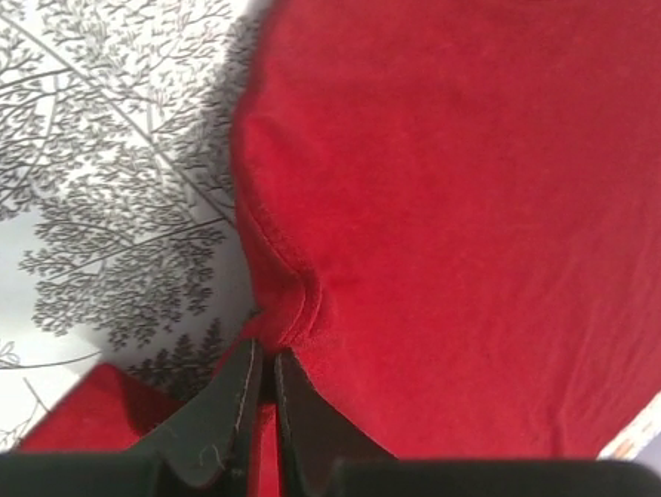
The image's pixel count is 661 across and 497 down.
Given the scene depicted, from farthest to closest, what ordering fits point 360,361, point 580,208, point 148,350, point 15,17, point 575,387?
point 575,387 → point 580,208 → point 360,361 → point 148,350 → point 15,17

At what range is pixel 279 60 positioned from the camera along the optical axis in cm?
15.4

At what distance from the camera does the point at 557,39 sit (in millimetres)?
224

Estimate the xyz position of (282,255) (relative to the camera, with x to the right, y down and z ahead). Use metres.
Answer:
(-0.014, 0.002, 0.169)

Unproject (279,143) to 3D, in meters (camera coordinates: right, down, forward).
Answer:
(-0.015, -0.030, 0.167)

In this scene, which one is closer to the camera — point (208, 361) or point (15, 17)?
point (15, 17)

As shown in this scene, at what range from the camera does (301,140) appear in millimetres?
172

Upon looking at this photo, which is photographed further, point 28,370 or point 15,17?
point 28,370

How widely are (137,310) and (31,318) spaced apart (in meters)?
0.030

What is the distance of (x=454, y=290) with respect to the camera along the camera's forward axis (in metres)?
0.270

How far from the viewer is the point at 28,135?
12.6 cm

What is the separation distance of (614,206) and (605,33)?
0.383 feet

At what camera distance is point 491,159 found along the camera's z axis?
236 millimetres

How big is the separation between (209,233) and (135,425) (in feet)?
0.222

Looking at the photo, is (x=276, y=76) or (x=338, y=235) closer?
(x=276, y=76)

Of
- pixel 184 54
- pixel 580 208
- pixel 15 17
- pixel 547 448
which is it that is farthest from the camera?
pixel 547 448

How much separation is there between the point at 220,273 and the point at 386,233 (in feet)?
0.223

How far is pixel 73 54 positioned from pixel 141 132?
2.5cm

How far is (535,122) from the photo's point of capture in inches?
9.55

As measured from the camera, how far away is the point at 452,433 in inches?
14.03

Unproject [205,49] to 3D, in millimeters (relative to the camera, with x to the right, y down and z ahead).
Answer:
(-31, -48, 143)

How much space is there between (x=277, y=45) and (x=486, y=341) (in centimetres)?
21.8

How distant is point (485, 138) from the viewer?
0.747 feet
